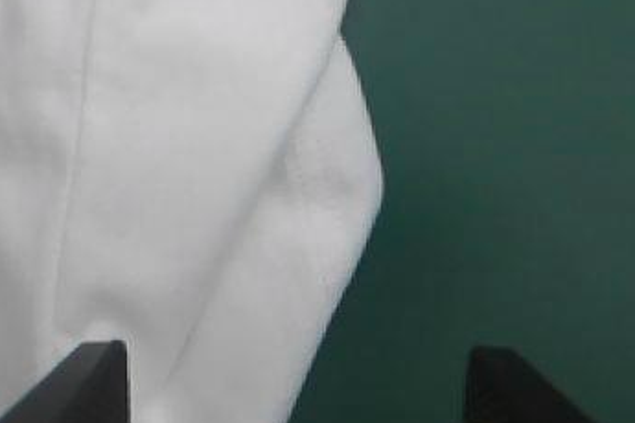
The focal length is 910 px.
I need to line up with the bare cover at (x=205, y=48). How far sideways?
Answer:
Approximately 2.0 centimeters left.
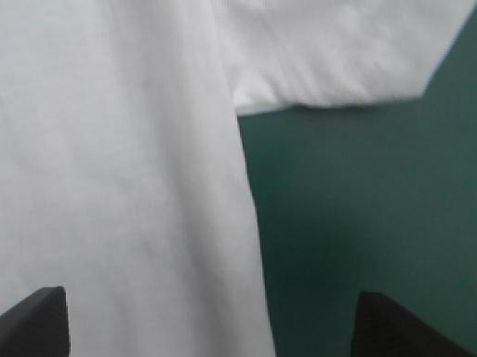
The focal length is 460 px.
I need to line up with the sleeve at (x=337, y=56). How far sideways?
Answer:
Approximately 4.4 centimeters right.
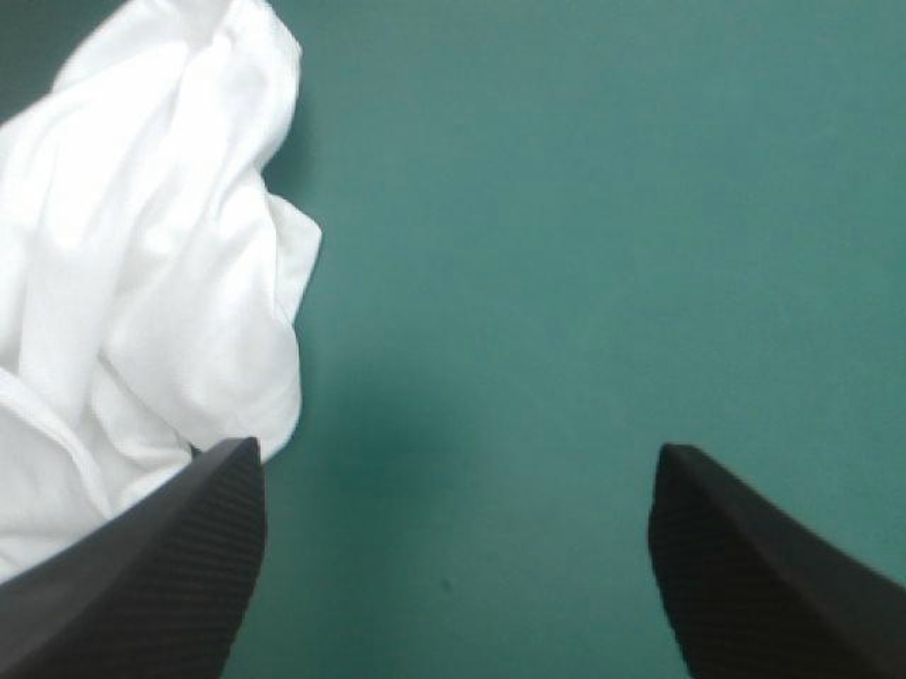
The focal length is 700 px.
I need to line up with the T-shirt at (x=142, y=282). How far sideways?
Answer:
Approximately 12.2 centimeters left.
